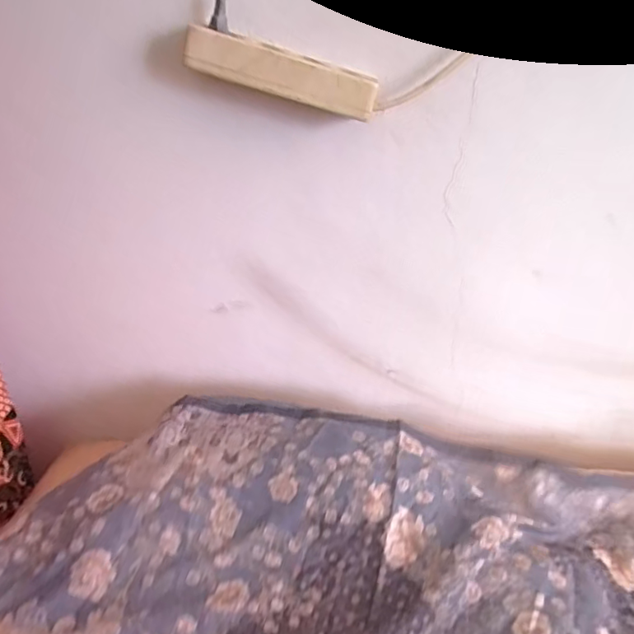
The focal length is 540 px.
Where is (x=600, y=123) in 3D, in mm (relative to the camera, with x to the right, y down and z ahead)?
(320, -218, 614)

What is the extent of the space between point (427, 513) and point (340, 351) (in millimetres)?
272

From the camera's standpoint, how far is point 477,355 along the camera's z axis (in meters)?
0.79

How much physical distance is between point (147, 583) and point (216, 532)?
0.09m

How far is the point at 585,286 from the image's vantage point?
719 millimetres

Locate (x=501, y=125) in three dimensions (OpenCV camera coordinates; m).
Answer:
(0.209, -0.216, 0.614)

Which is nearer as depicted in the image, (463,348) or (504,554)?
(504,554)

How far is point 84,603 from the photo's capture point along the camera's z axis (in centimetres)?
59.2

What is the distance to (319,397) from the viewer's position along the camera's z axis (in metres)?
0.91

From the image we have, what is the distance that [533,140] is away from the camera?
0.63 meters

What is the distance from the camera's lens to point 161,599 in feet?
1.98

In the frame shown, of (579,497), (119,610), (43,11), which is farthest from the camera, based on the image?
(43,11)

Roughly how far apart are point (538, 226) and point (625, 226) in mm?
102

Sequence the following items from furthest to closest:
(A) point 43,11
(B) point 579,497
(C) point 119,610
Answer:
1. (A) point 43,11
2. (B) point 579,497
3. (C) point 119,610

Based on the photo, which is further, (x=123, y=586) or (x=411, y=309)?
(x=411, y=309)

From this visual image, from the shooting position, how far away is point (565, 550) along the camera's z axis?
65.3cm

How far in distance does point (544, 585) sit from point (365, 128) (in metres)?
0.53

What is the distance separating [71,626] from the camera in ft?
1.90

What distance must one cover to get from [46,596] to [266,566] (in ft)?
0.78

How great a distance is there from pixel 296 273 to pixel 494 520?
397 millimetres

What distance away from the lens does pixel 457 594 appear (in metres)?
0.56

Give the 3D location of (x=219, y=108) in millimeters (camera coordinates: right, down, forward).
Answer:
(-114, -243, 634)

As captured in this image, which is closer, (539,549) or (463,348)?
(539,549)
